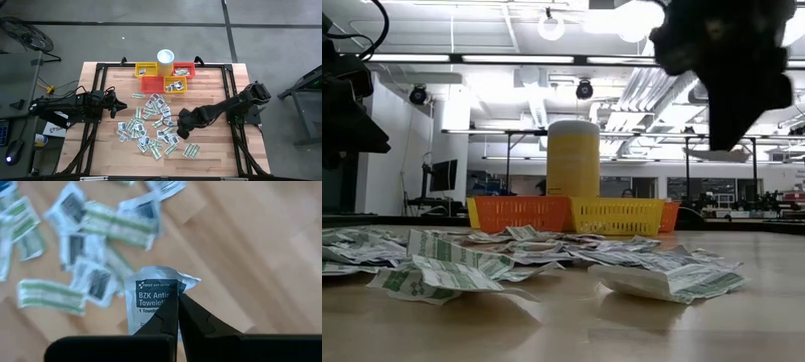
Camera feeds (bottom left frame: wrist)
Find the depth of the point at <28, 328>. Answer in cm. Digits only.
21.5
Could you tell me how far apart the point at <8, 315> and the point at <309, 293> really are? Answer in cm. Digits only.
37.3
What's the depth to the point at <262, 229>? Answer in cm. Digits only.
17.8
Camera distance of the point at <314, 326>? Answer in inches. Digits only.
7.3
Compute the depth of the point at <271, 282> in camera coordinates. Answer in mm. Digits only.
184
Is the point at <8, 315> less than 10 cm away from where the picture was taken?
no
